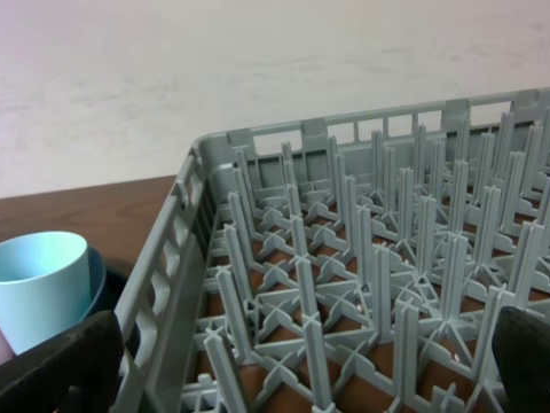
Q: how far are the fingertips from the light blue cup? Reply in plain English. From the fingertips, the distance to the light blue cup comes to 25.6 centimetres.
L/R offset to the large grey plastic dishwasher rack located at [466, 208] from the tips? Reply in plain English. Compared with the fingertips, the large grey plastic dishwasher rack sits off to the side by 17.0 centimetres to the right.
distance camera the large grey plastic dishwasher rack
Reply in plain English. In camera coordinates, the large grey plastic dishwasher rack has a depth of 39.5 centimetres.
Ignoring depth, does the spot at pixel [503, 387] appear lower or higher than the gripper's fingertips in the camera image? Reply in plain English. In the camera image, the spot at pixel [503, 387] appears lower than the gripper's fingertips.
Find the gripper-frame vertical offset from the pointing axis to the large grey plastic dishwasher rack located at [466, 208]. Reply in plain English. The up/down offset of the large grey plastic dishwasher rack located at [466, 208] from the tool axis, in the gripper's own frame, is 9.6 centimetres down.
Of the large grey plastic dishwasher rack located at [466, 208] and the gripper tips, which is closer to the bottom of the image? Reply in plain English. The gripper tips are closer to the bottom edge than the large grey plastic dishwasher rack located at [466, 208].
